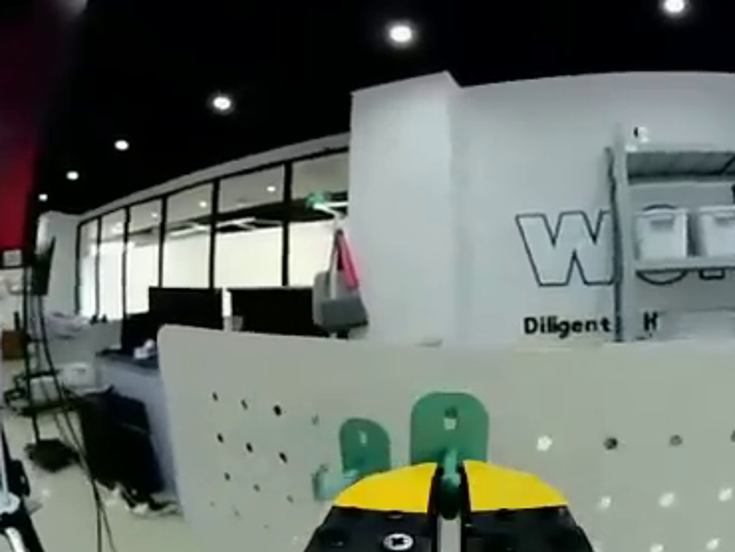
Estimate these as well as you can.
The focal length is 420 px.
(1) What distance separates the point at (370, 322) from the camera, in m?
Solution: 2.61 m
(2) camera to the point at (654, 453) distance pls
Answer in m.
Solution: 0.12 m
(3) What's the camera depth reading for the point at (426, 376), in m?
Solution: 0.16 m
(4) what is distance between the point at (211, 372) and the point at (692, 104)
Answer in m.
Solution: 2.99 m
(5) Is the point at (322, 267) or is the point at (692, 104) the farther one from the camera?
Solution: the point at (322, 267)
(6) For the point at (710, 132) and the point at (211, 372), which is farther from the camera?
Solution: the point at (710, 132)
